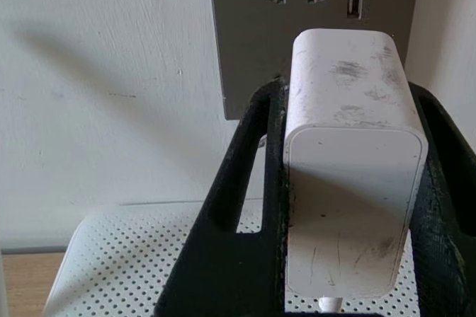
Question: From where this photo was taken, how far away is the router?
(A) 499 mm
(B) 238 mm
Answer: (B) 238 mm

Question: Work out how long the adapter is.
(A) 70 mm
(B) 144 mm
Answer: (A) 70 mm

Question: Which of the adapter and the wall socket is the camera farther from?
(A) the adapter
(B) the wall socket
Answer: (B) the wall socket

